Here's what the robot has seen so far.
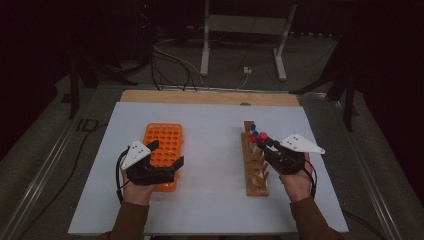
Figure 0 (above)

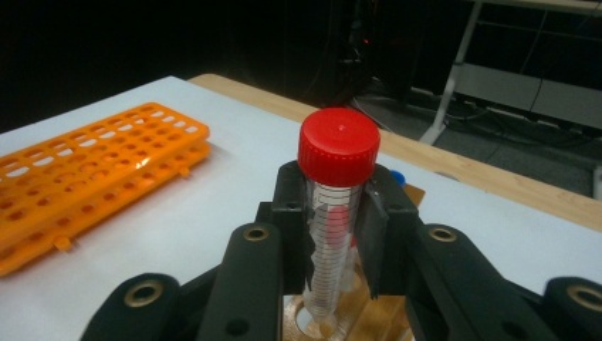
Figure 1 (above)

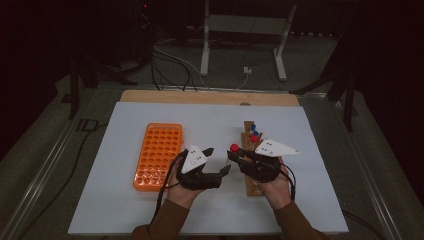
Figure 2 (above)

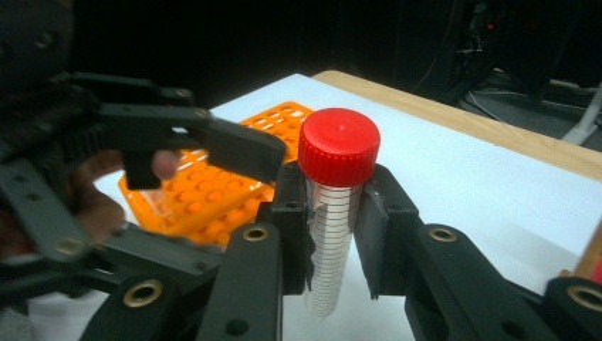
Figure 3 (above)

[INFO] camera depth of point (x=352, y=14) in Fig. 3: 148.2 cm
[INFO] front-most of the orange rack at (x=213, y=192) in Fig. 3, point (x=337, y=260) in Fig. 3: Point (x=337, y=260) in Fig. 3
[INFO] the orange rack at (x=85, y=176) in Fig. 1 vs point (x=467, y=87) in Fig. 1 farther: Point (x=467, y=87) in Fig. 1
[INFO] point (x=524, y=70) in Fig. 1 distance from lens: 156.4 cm
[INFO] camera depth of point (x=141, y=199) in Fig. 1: 34.5 cm
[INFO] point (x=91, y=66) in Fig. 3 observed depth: 87.2 cm
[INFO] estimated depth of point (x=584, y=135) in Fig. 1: 173.4 cm
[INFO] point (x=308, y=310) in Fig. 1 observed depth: 15.6 cm
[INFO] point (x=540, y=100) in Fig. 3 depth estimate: 141.8 cm
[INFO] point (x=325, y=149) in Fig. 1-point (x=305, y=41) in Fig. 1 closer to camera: Point (x=325, y=149) in Fig. 1
